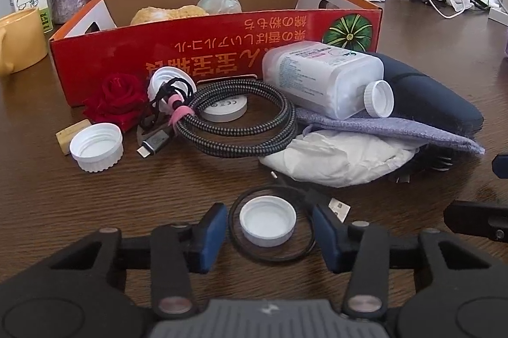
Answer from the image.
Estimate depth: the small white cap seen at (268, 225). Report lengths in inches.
6.3 inches
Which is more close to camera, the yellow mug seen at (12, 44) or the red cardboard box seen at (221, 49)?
the red cardboard box
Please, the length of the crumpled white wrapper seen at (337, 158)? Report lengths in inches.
3.1 inches
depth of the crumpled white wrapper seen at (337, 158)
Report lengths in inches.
7.5 inches
